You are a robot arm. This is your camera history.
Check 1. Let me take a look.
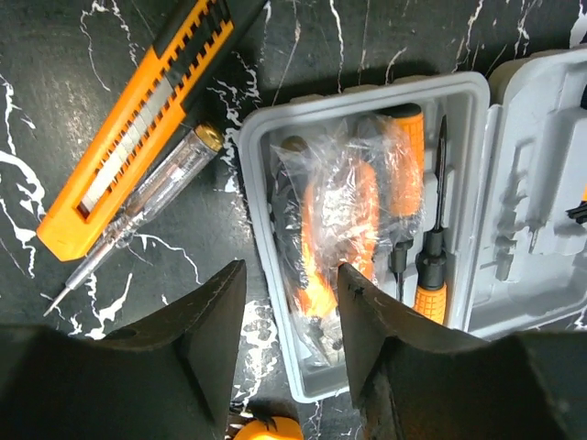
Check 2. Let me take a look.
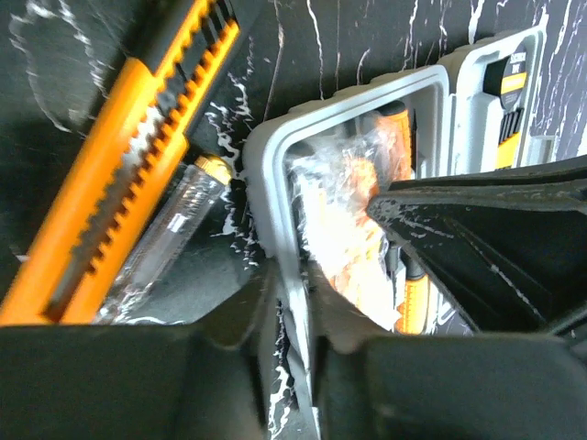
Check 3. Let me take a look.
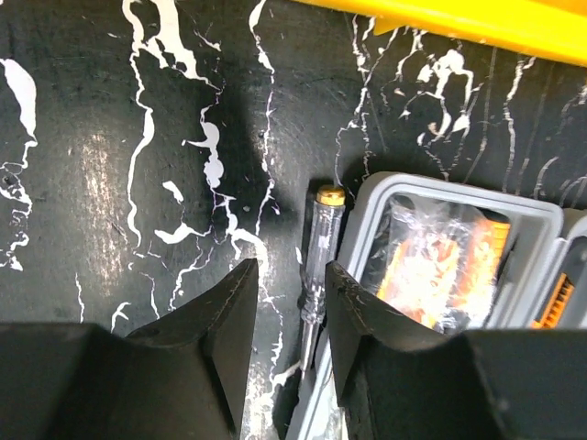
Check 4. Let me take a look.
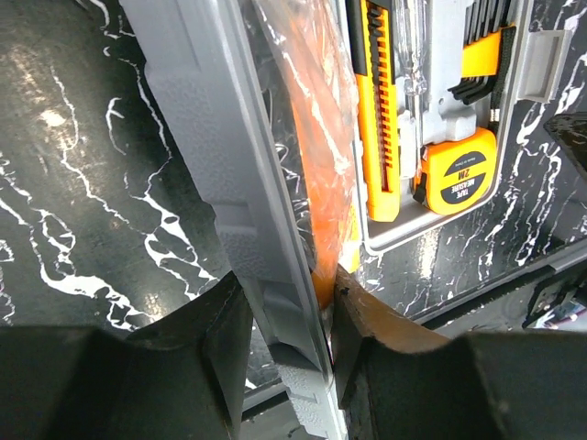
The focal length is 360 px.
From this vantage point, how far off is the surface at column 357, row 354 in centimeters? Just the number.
7.6
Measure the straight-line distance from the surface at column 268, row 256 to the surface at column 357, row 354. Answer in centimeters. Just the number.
3.3
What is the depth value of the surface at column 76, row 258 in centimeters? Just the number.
19.4
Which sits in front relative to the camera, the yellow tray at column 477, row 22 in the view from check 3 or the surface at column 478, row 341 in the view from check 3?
surface at column 478, row 341 in the view from check 3
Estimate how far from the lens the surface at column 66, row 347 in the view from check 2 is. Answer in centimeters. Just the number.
3.3
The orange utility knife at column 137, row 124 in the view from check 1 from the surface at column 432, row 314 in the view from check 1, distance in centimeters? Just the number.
20.5
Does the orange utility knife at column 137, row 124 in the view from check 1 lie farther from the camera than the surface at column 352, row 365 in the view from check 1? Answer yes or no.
yes
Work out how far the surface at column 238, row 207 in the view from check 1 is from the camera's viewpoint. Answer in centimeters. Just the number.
18.7
